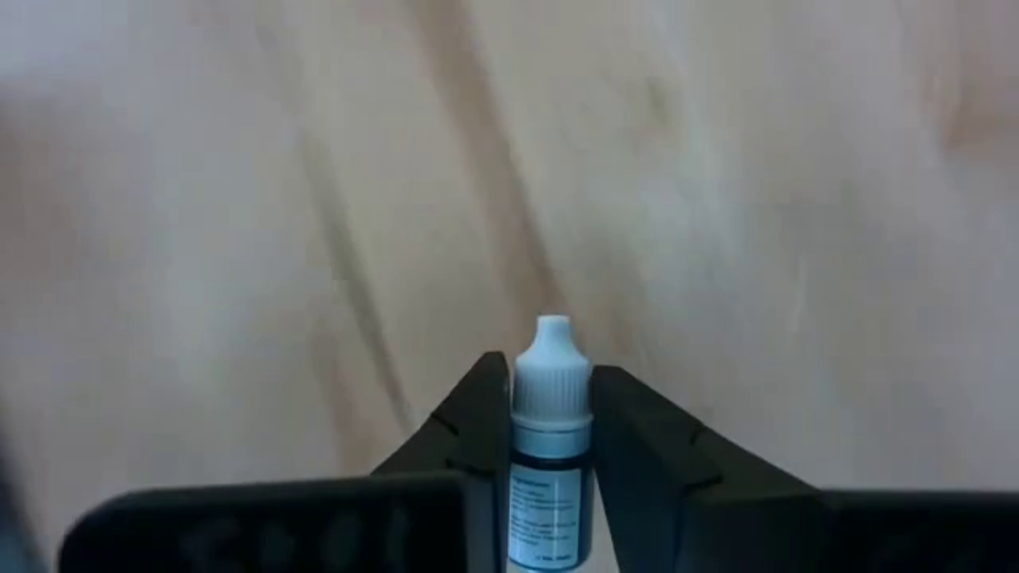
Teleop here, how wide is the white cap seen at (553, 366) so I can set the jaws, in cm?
Approximately 1.4 cm.

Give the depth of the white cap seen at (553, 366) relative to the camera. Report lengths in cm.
Looks like 9.3 cm.

